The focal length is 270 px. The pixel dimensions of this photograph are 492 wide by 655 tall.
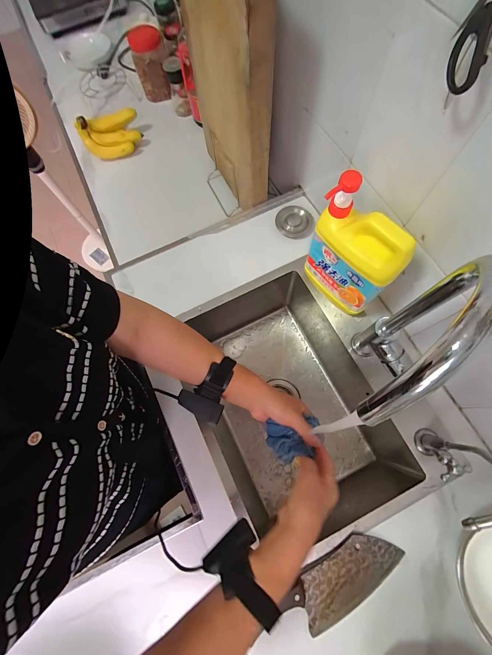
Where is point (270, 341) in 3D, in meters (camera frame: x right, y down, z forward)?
(0.069, 0.039, 0.752)

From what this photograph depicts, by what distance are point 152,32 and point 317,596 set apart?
1.373 metres

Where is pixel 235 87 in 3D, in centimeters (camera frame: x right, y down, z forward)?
(-1.7, -39.2, 44.5)

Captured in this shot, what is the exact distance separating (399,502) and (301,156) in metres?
0.734

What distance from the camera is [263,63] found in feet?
1.295

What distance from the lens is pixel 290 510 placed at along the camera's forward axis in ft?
1.087

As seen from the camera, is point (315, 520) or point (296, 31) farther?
point (296, 31)

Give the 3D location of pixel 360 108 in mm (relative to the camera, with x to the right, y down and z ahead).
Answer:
(173, -334, 414)

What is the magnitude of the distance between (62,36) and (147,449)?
1.474 m

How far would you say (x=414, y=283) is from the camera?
471 mm

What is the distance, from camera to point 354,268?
42.1 centimetres

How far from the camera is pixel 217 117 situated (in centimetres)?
60.2

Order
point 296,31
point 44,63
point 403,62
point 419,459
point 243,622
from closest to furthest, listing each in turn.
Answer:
point 243,622, point 403,62, point 296,31, point 419,459, point 44,63

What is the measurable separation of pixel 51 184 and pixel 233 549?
1429 millimetres

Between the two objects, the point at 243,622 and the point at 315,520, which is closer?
the point at 243,622

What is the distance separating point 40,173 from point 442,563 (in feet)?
5.228

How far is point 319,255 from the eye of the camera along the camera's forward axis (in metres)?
0.486

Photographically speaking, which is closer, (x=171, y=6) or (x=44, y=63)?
(x=171, y=6)

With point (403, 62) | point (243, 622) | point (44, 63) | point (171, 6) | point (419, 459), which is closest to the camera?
point (243, 622)

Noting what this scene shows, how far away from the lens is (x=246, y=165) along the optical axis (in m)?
0.568

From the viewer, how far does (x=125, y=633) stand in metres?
0.411

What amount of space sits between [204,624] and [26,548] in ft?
0.615

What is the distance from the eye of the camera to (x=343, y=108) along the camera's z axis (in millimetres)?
454
